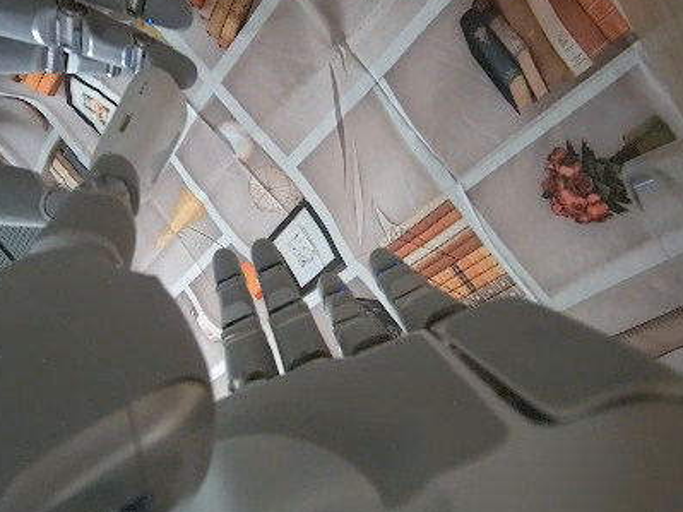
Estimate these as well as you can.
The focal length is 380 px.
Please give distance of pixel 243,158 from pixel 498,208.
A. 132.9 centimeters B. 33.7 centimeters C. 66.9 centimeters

B

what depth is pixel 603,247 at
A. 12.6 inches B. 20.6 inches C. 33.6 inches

B

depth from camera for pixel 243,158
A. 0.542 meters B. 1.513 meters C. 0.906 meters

A

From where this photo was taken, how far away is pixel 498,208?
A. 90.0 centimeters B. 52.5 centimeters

B

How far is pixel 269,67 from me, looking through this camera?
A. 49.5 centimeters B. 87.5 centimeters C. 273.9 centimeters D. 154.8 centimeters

A

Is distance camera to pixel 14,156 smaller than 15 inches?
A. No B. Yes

A

